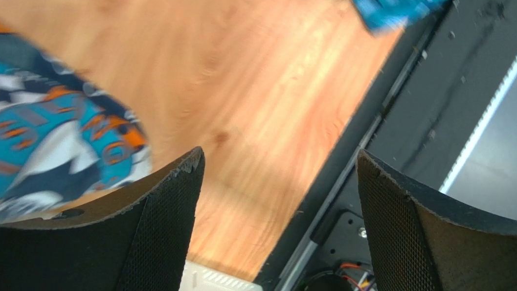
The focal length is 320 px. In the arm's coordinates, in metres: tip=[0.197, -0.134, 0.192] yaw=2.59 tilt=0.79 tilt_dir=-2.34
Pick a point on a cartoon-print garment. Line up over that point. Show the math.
Cartoon-print garment: at (37, 137)
Spot straight below the gripper: (242, 117)
Offset right in the picture ≈ -0.139 m
Offset up in the picture ≈ 0.001 m
Picture right, in the arm's axes = (cos(yaw), sin(yaw)) = (cos(2.59), sin(2.59)) = (-0.852, 0.524)
Picture up, in the arm's axes = (-sin(yaw), cos(yaw)) = (-0.524, -0.852)
Move = offset right × picture right + offset up × picture up = -0.139 × (-0.852, 0.524) + 0.001 × (-0.524, -0.852) = (0.118, -0.074) m
Goal = tip + move = (0.197, -0.134) + (0.118, -0.074) = (0.315, -0.208) m
Length of the move = √(0.118² + (-0.074)²) = 0.139 m
Lined up before the move (within 0.02 m)? 0.139 ≥ 0.02, so no
